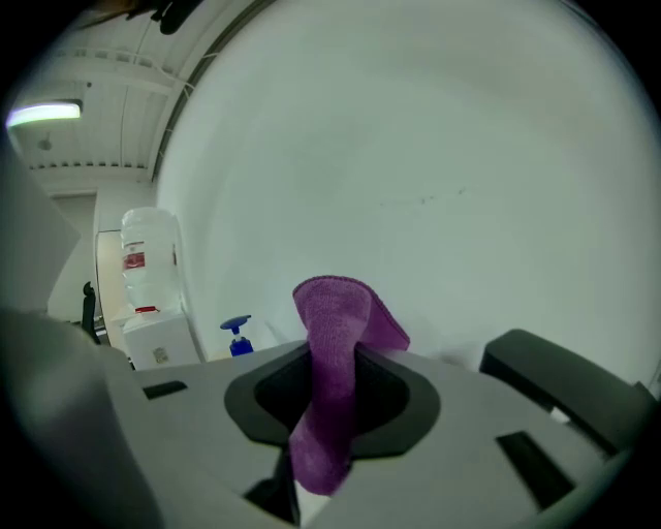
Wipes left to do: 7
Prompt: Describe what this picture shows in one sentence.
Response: A gripper with black fingertips holds a purple cloth in front of a pale, blank surface, with a blue pump top and a large clear bottle off to the left.

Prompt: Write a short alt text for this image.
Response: A purple cloth held in a gripper, seen through a wide-angle camera.

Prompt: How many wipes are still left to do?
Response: 7 wipes

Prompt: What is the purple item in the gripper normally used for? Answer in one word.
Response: Cleaning

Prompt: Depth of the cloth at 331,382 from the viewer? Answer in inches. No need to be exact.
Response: 3 in

